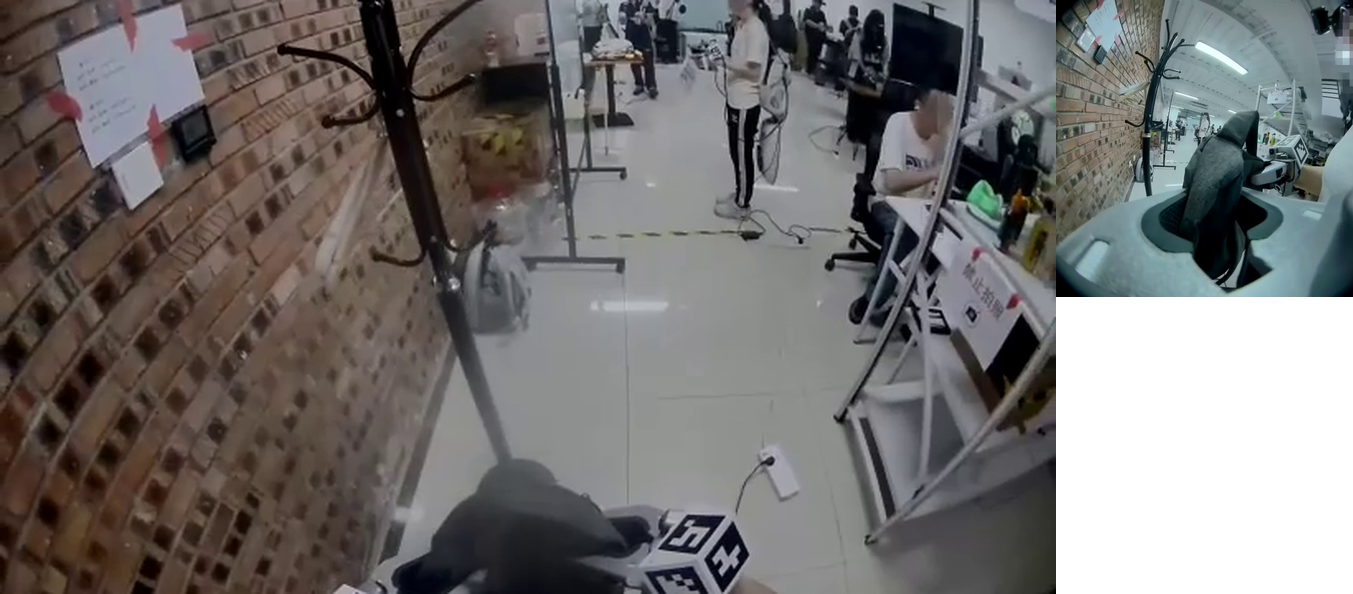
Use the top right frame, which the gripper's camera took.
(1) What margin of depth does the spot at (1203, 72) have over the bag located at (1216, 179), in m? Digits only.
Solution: 2.28
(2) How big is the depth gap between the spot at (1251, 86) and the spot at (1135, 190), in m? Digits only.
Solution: 1.25
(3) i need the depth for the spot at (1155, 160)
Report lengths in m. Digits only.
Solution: 2.00
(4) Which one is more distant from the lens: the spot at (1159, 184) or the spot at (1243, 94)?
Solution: spot at (1243, 94)
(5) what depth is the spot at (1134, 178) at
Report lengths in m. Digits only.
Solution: 1.27
